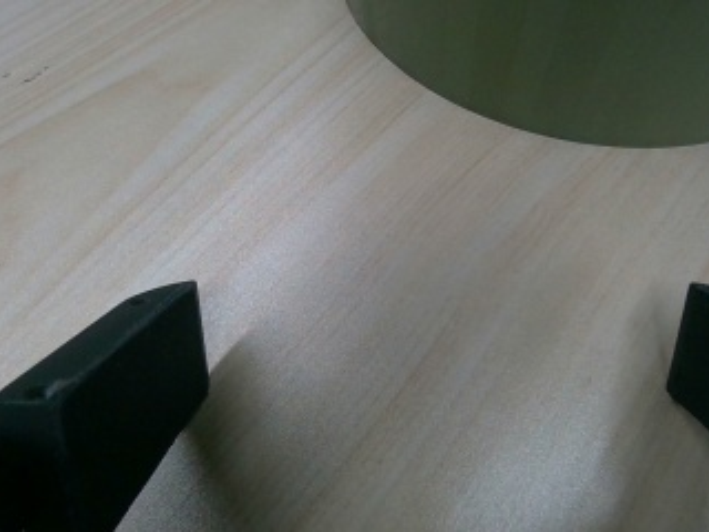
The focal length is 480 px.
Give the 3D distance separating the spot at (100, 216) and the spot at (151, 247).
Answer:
My estimate is 17 mm.
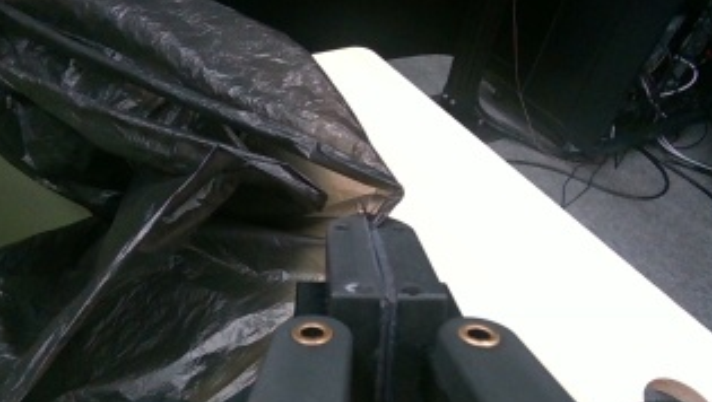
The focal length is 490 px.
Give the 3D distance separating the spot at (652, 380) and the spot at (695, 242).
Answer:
My estimate is 1414 mm.
